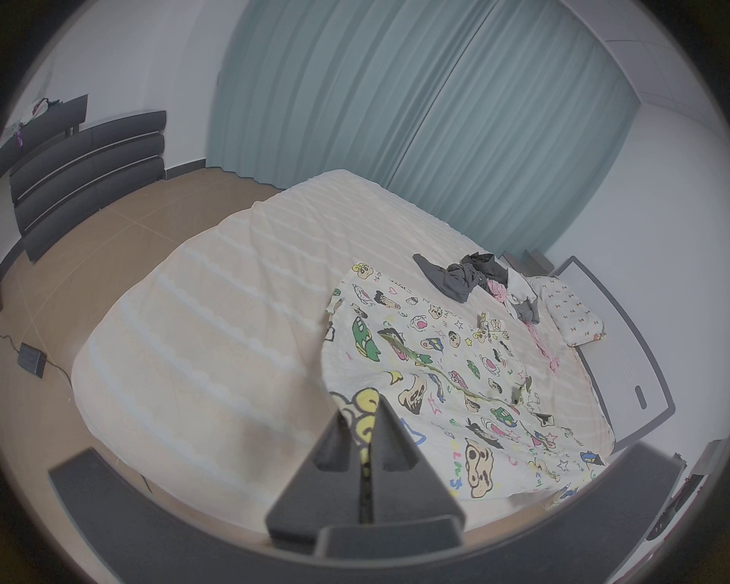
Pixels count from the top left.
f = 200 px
In this image, is the spot at pixel (441, 302) over 0.9 metres away from the camera? Answer yes or no. no
Let me know the depth of the spot at pixel (289, 276). (in m) roughly 0.356 metres
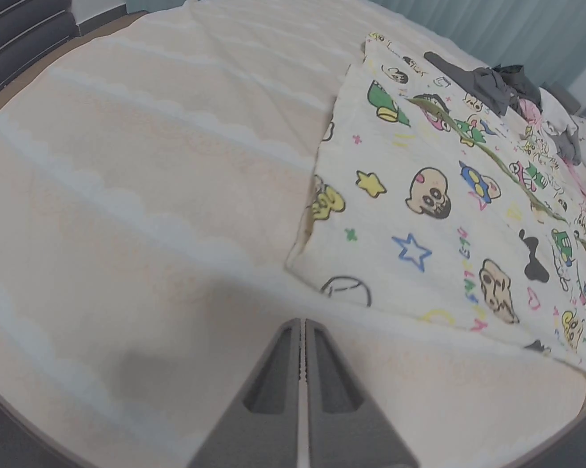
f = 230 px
In this image, is the spot at pixel (338, 320) over 0.2 metres away from the camera? Answer yes or no. no
Let me know the depth of the spot at pixel (291, 103). (in m) roughly 0.168 metres
